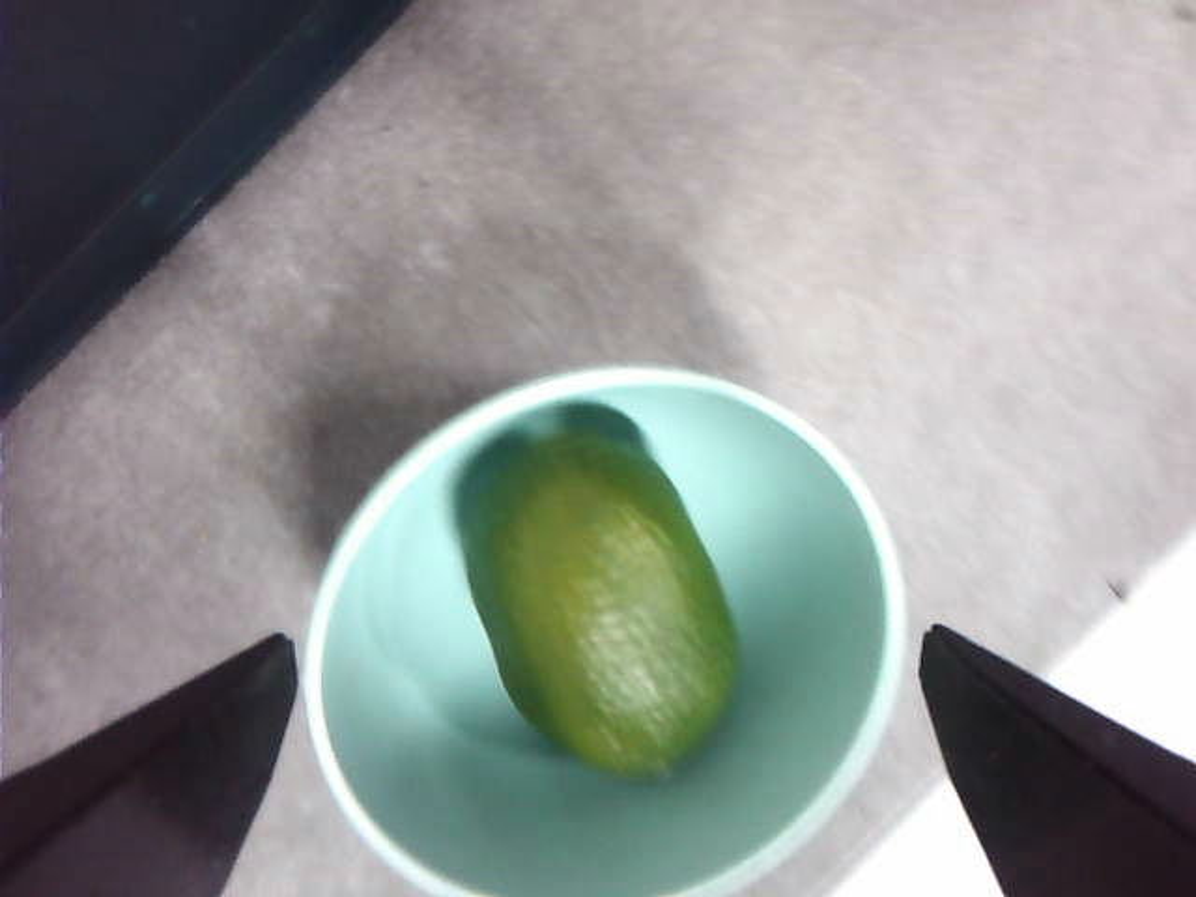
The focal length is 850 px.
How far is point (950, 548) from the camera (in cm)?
24.0
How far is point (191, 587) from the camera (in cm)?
20.5
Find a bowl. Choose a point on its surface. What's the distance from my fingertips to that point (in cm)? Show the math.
Where the fingertips would meet: pixel (618, 653), depth ≈ 12.3 cm
Bowl: pixel (526, 813), depth ≈ 19.6 cm
Forward = object depth − fingertip depth = 19.6 − 12.3 = 7.3 cm
Right of the fingertips ≈ -2.1 cm
Down from the fingertips ≈ 5.4 cm
Straight-line distance = √(forward² + right² + down²) = √(7.3² + (-2.1)² + 5.4²) = 9.3 cm
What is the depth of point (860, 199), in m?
0.213
